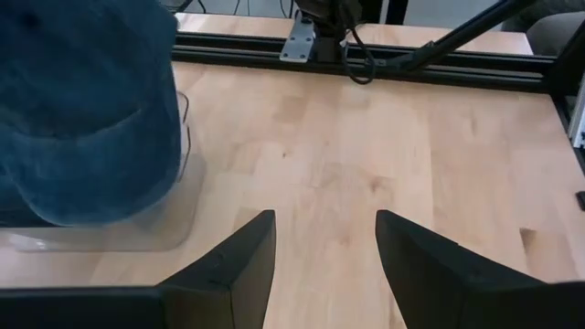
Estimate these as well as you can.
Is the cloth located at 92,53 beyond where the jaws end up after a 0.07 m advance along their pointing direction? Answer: yes
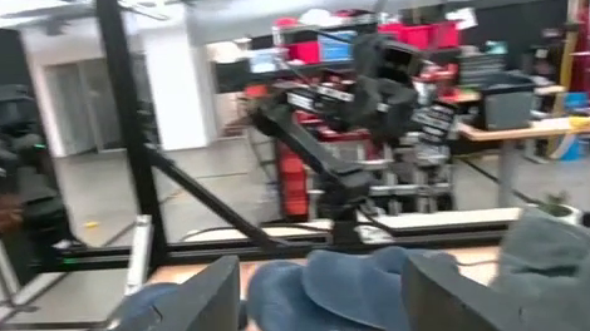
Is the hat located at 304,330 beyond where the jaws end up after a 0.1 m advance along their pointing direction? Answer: yes
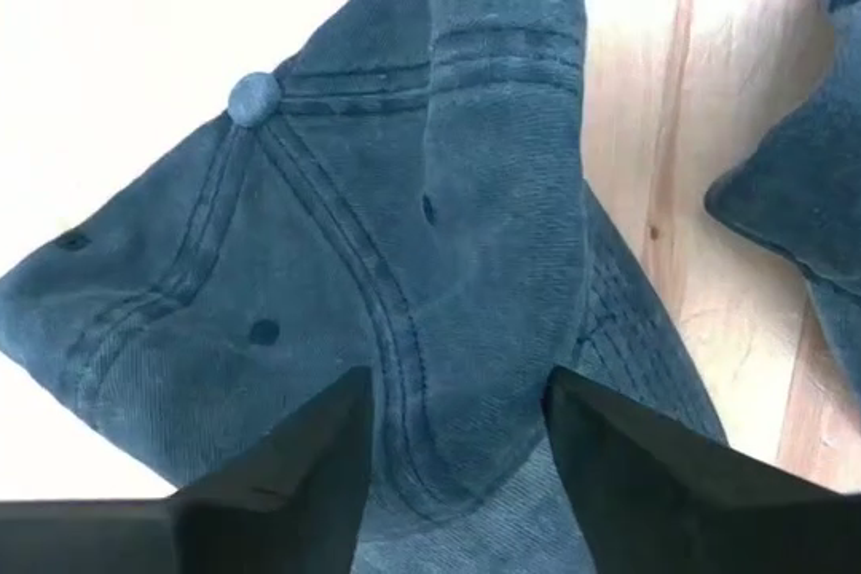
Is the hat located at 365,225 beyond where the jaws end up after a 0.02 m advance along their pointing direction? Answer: yes
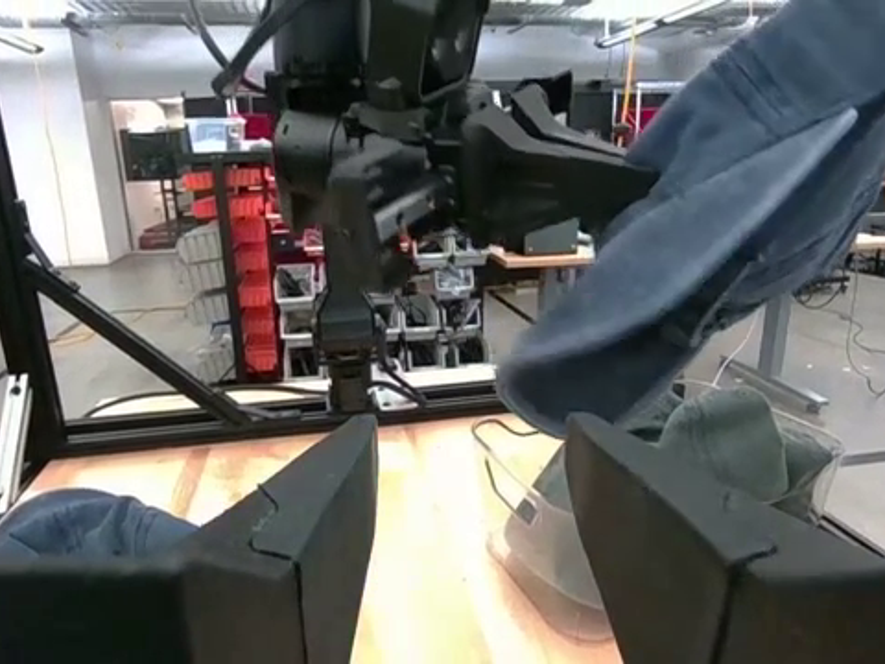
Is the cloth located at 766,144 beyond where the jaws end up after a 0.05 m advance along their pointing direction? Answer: yes
